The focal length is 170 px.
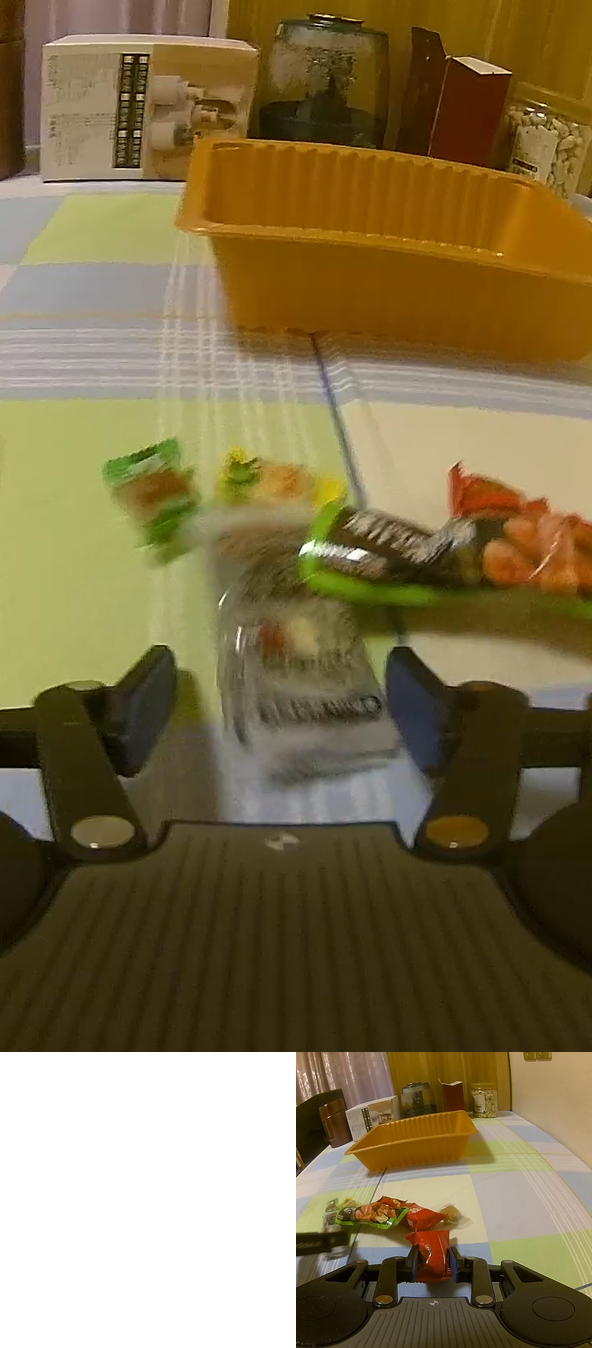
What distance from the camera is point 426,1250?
0.13 meters

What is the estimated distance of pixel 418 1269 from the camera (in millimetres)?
118

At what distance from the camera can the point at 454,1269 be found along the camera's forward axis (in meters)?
0.10

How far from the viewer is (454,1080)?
58.8 centimetres

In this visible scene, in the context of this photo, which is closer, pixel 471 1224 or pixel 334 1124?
pixel 471 1224

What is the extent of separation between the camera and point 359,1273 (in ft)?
0.23

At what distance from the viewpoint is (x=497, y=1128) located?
1.594ft

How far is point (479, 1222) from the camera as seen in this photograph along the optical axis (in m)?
0.21

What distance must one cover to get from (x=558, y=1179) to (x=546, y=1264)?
185 mm

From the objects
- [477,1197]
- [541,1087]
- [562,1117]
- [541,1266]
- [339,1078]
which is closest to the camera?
[541,1266]

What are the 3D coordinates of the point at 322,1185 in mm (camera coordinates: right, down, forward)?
(-306, -42, 353)

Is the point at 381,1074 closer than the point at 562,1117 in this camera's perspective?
No

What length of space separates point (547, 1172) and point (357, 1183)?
0.39m

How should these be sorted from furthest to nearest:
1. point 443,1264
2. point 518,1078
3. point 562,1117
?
point 518,1078, point 562,1117, point 443,1264

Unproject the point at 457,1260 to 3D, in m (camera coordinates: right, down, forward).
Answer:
(0.009, 0.037, 0.099)

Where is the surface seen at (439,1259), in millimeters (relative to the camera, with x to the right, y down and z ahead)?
(-3, 45, 123)

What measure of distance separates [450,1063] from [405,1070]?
0.19 meters

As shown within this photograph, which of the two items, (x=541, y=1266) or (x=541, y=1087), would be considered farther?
(x=541, y=1087)

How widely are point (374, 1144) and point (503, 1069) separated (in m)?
0.62

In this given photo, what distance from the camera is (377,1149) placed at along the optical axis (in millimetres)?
310

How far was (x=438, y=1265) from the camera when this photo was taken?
0.12 meters

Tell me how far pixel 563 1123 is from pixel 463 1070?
454 millimetres

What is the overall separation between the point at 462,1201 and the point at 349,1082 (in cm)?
167.9
